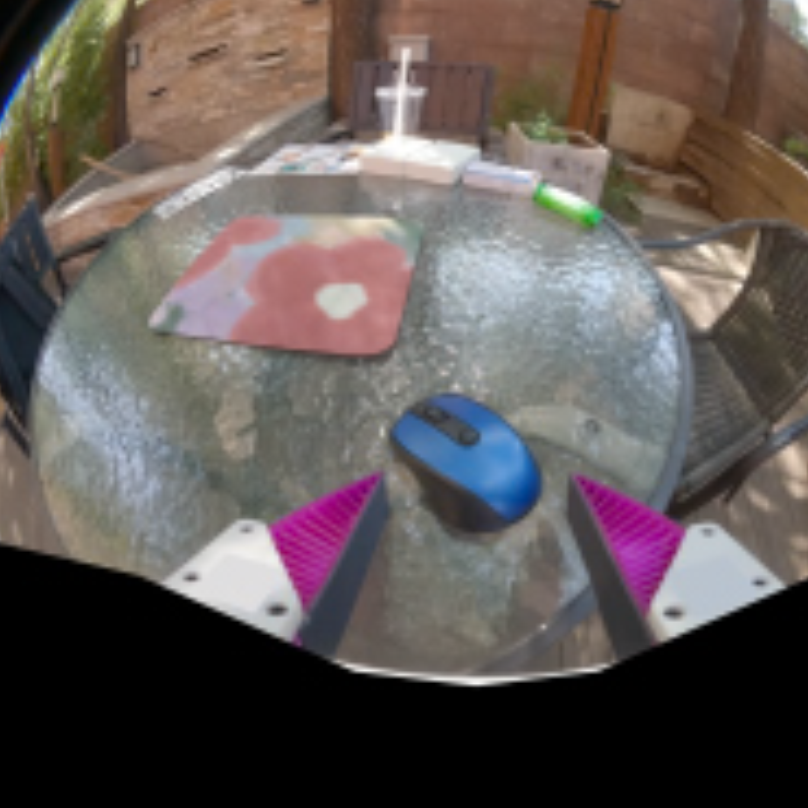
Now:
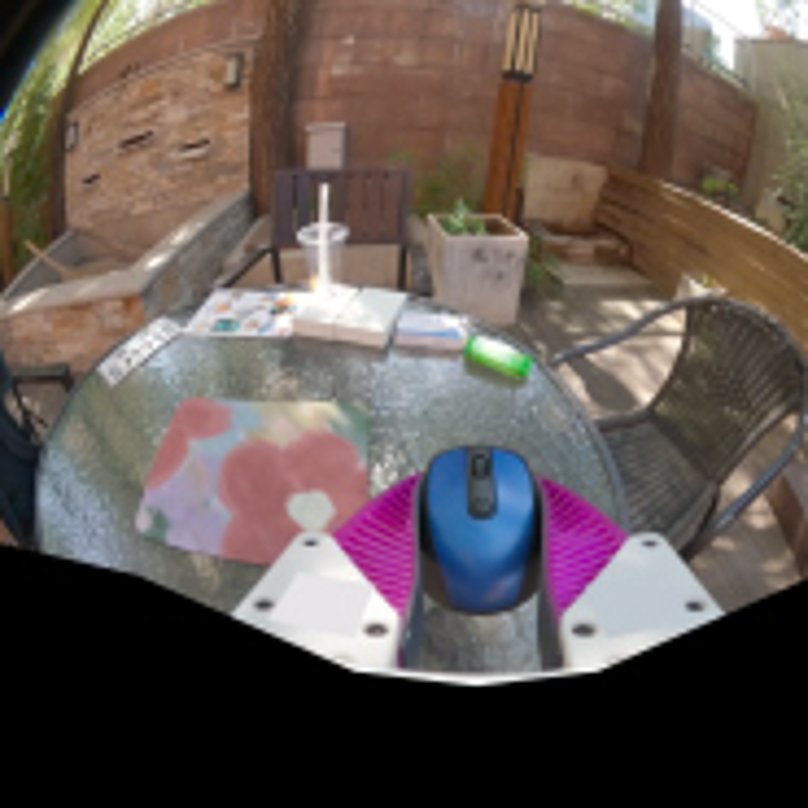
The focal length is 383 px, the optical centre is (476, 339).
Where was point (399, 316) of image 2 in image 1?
[470, 161]
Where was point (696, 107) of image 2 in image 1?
[782, 70]
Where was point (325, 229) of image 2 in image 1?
[403, 87]
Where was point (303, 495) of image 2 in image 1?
[338, 287]
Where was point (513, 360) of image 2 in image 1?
[581, 208]
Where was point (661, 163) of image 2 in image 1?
[747, 116]
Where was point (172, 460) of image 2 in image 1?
[209, 264]
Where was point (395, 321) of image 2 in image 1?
[465, 163]
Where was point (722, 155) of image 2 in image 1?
[806, 122]
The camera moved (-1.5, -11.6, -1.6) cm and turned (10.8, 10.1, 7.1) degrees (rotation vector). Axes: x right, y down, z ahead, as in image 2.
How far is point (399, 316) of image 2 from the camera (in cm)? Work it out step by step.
Same point in image 1: (470, 161)
Lens distortion: too large to triangulate
Depth by eye ≈ 57.2 cm
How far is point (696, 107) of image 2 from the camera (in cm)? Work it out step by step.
Same point in image 1: (782, 70)
Lens distortion: too large to triangulate
Depth by eye ≈ 326.4 cm
